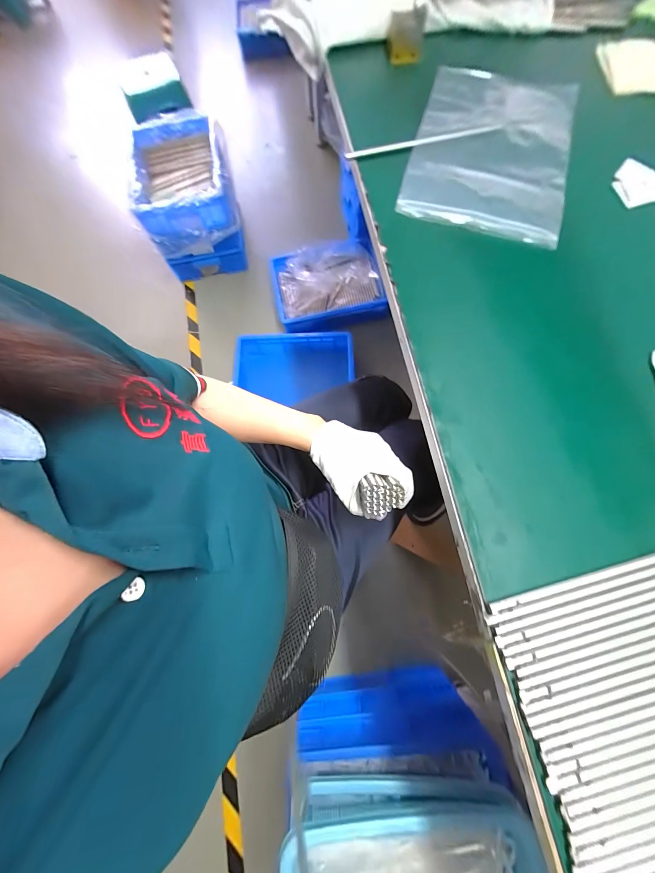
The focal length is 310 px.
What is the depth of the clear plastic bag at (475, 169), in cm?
41.3
